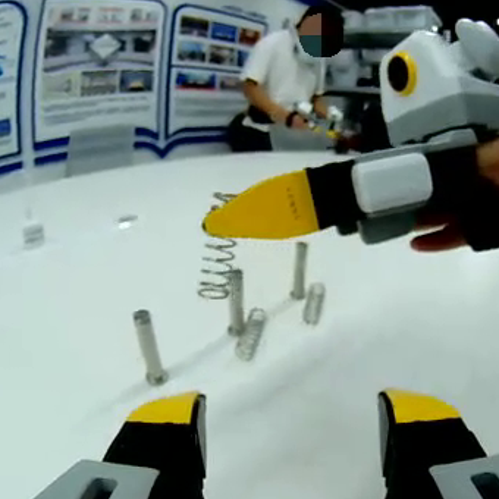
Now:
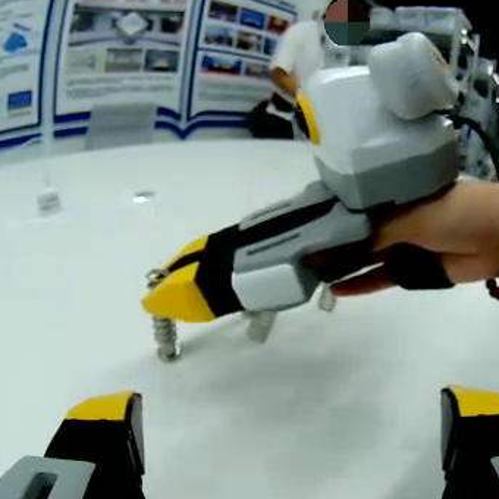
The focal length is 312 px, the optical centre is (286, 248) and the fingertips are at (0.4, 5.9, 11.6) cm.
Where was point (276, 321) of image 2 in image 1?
[262, 339]
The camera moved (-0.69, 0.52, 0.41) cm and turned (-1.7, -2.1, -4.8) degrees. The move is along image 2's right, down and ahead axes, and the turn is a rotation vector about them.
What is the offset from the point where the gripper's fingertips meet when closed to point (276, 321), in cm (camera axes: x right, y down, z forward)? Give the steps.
In image 1: (262, 339)
Lens distortion: small
With the camera's turn undone = (262, 339) rotated by (1.7, 2.1, 4.8) degrees = (267, 327)
Parallax in x = 267 - 276 = -9 px, too small to triangulate
Depth by eye ≈ 25.2 cm
Right of the camera = (x - centre x) × depth / focal length = (276 - 286) × 25.2 / 312 = -0.8 cm
Down from the camera = (y - centre y) × depth / focal length = (321 - 248) × 25.2 / 312 = 5.9 cm
Offset = (right, down, depth) - fingertips = (-0.8, 5.9, 25.2) - (0.4, 5.9, 11.6) = (-1.2, 0.0, 13.6) cm
Would closing now pinch that exact spot? no
